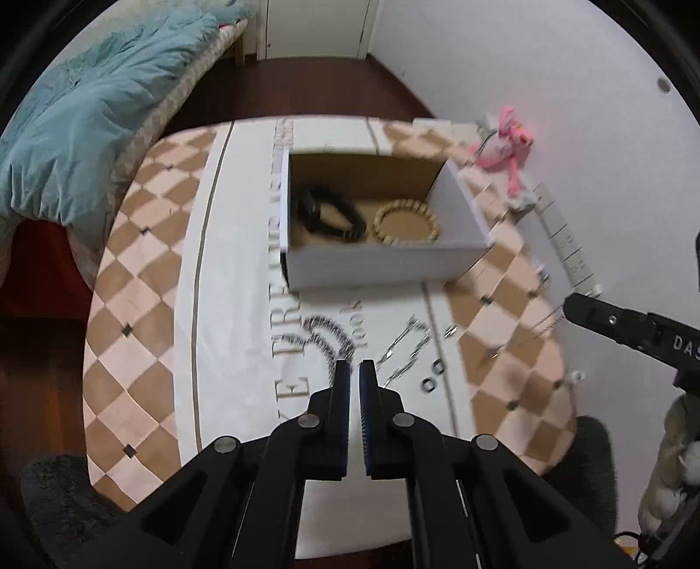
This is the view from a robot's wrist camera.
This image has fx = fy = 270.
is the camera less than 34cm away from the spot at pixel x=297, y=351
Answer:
yes
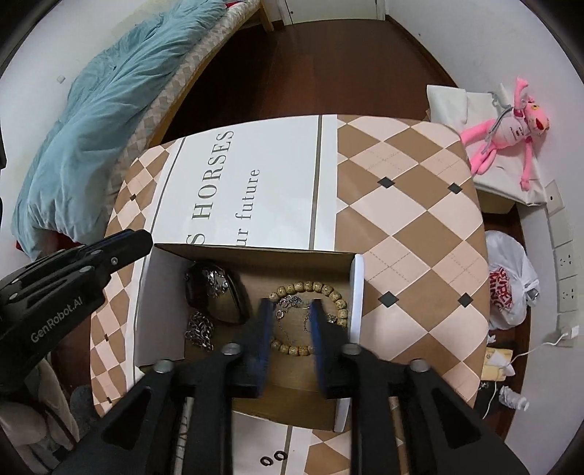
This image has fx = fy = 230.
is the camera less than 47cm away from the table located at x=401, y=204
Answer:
yes
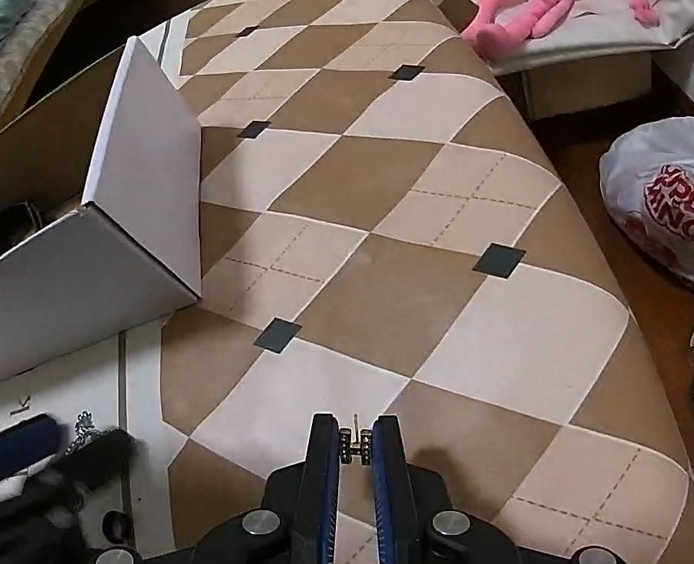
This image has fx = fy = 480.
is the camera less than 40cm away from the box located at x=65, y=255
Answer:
yes
